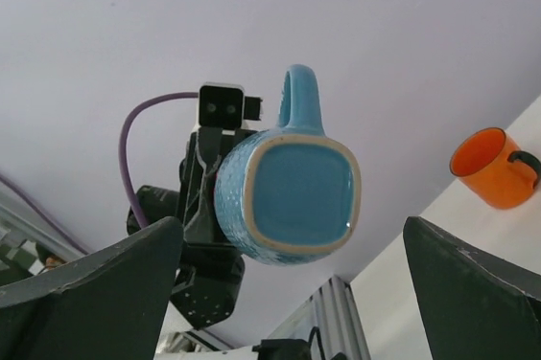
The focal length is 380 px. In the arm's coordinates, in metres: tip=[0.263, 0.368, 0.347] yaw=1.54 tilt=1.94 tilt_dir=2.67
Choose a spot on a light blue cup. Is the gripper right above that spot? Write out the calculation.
Light blue cup: pixel (288, 187)
Where the gripper would land: (292, 224)
Gap right in the picture: about 0.008 m
Gap up in the picture: about 0.006 m
Picture right, in the arm's axes = (cos(yaw), sin(yaw)) = (cos(1.54), sin(1.54)) = (0.031, 1.000)
Picture up, in the arm's axes = (-sin(yaw), cos(yaw)) = (-1.000, 0.031)
Move = gap right * picture right + gap up * picture up = 0.008 * (0.031, 1.000) + 0.006 * (-1.000, 0.031) = (-0.006, 0.008) m
Target = tip + move = (0.263, 0.368) + (-0.006, 0.008) = (0.257, 0.376) m
Distance to move = sqrt((-0.006)^2 + 0.008^2) = 0.010 m
Lined up (within 0.02 m)? 0.010 < 0.02, so yes
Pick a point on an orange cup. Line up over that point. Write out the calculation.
Orange cup: pixel (490, 165)
Where the gripper would land: (292, 224)
Gap right in the picture: about 0.121 m
Gap up in the picture: about 0.324 m
Picture right, in the arm's axes = (cos(yaw), sin(yaw)) = (cos(1.54), sin(1.54)) = (0.031, 1.000)
Picture up, in the arm's axes = (-sin(yaw), cos(yaw)) = (-1.000, 0.031)
Move = gap right * picture right + gap up * picture up = 0.121 * (0.031, 1.000) + 0.324 * (-1.000, 0.031) = (-0.320, 0.131) m
Target = tip + move = (0.263, 0.368) + (-0.320, 0.131) = (-0.057, 0.499) m
Distance to move = sqrt((-0.320)^2 + 0.131^2) = 0.346 m
Lined up already (within 0.02 m)? 0.346 >= 0.02, so no
